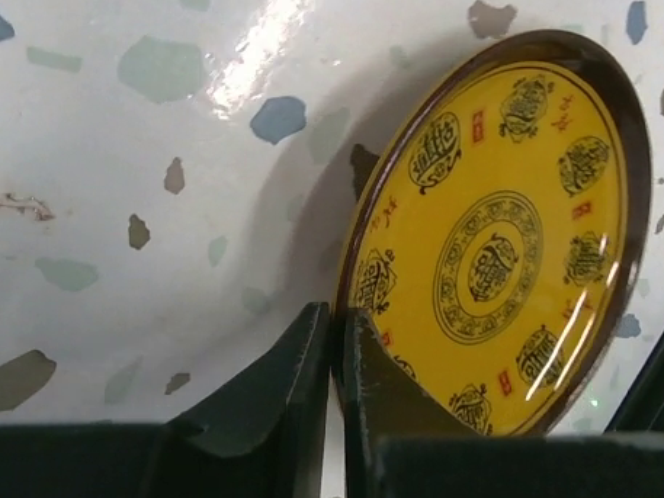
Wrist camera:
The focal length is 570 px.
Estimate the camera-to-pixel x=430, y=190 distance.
Approximately 16.8 cm.
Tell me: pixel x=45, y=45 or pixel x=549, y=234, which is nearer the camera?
The closer one is pixel x=45, y=45.
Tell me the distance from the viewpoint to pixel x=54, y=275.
Depth: 13.8 cm.
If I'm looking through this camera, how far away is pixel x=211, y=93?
The depth is 14.1 cm.
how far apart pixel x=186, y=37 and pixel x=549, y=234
My estimate is 14.3 cm.
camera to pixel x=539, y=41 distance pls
The depth is 15.7 cm.
